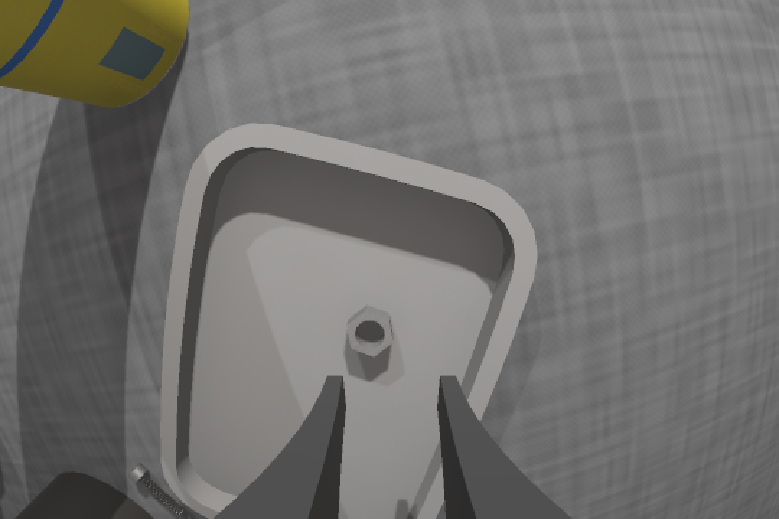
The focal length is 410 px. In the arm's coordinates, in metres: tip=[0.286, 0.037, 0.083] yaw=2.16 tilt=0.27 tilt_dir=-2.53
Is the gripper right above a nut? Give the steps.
Nut: at (367, 343)
Going straight down, the gripper lands at: (392, 336)
Offset right in the picture ≈ -0.008 m
Offset up in the picture ≈ -0.001 m
Picture right, in the arm's axes = (cos(yaw), sin(yaw)) = (cos(2.16), sin(2.16)) = (-0.556, 0.831)
Picture up, in the arm's axes = (-sin(yaw), cos(yaw)) = (-0.831, -0.556)
Move = offset right · picture right + offset up · picture up = -0.008 · (-0.556, 0.831) + (-0.001) · (-0.831, -0.556) = (0.005, -0.006) m
New position = tip + move = (0.286, 0.037) + (0.005, -0.006) = (0.291, 0.031) m
Length of the move = √(0.005² + (-0.006)²) = 0.008 m
Lined up (within 0.02 m)? 0.008 < 0.02, so yes
